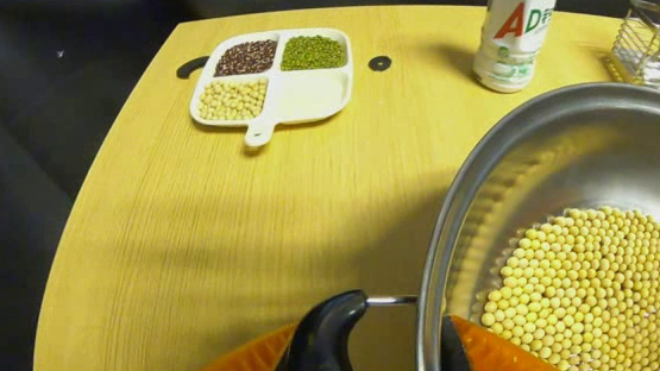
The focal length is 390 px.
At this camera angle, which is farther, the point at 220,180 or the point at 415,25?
the point at 415,25

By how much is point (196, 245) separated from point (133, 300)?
7.1cm

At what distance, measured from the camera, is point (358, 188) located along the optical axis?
301 mm

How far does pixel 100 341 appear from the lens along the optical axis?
0.736 ft

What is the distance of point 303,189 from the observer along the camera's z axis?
0.304 metres

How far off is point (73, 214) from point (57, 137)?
1.228 feet

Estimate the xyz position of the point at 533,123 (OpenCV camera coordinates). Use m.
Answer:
(0.100, -0.034, 0.167)

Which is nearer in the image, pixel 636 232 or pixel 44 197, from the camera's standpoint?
pixel 636 232

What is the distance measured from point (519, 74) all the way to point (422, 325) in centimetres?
32.9

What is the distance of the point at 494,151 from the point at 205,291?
8.45 inches

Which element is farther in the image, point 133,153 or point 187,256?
point 133,153

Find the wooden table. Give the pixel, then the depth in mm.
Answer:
(227, 217), 292 mm

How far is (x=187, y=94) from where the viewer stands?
1.300 feet

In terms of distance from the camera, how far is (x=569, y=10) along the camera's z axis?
54.0 cm

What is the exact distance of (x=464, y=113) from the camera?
34.6 cm

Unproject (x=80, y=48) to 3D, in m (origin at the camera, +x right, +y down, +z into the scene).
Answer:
(-0.451, -0.258, 0.526)

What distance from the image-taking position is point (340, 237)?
27.4 centimetres

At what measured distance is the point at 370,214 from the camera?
0.935 ft
